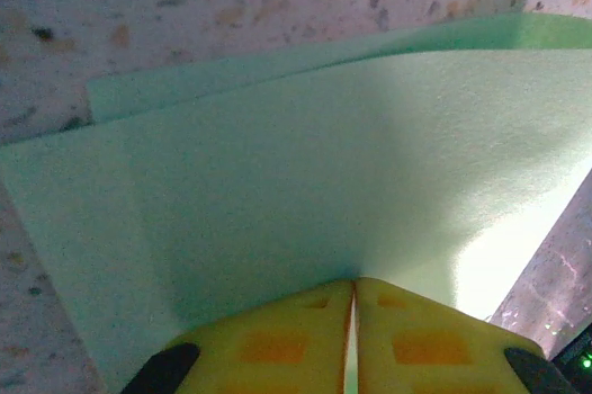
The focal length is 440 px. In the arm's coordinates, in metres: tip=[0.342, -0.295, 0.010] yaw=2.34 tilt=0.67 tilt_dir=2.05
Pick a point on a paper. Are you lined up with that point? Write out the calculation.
Paper: at (355, 153)
Going straight down, the gripper lands at: (347, 298)
Error right in the image ≈ 0.000 m
Error up in the image ≈ 0.042 m
Image right, in the arm's axes = (cos(yaw), sin(yaw)) = (cos(2.34), sin(2.34)) = (-0.696, 0.718)
Image up, in the arm's axes = (-sin(yaw), cos(yaw)) = (-0.718, -0.696)
Move = error right · image right + error up · image up = 0.000 · (-0.696, 0.718) + 0.042 · (-0.718, -0.696) = (-0.030, -0.029) m
Target = tip + move = (0.342, -0.295) + (-0.030, -0.029) = (0.312, -0.324) m
Distance to move = √((-0.030)² + (-0.029)²) = 0.042 m
Lined up (within 0.02 m)? 0.042 ≥ 0.02, so no
